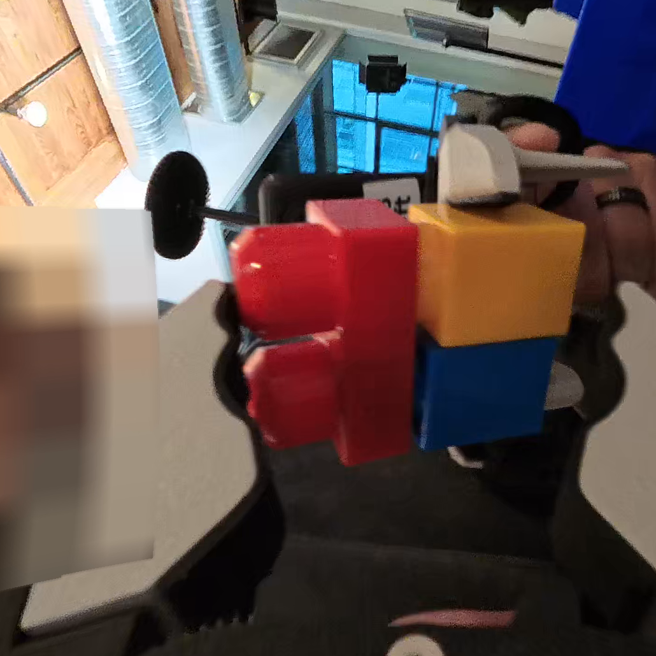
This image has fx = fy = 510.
**Could you estimate how far the spot at (241,483) is from the camera?**
Roughly 3.0 inches.

**how much further back is the spot at (634,156) compared to the spot at (213,397)**
Roughly 4.3 inches.

**Tell me the distance from the viewpoint to the spot at (142,32).**
Roughly 119.5 inches.

**Is the camera more than 100 inches away from the spot at (185,135)?**
Yes.

**Find the distance between the spot at (312,244) and the camera.**
Roughly 4.9 inches.

**Depth of the spot at (153,105) from the viewer?**
Roughly 129.8 inches.

**What's the straight distance from the spot at (185,135) over to the spot at (142,32)?**
Roughly 29.3 inches.

